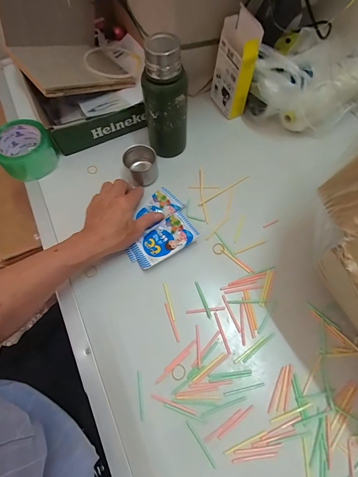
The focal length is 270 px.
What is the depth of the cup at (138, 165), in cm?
50.5
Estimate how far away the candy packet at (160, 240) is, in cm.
46.1
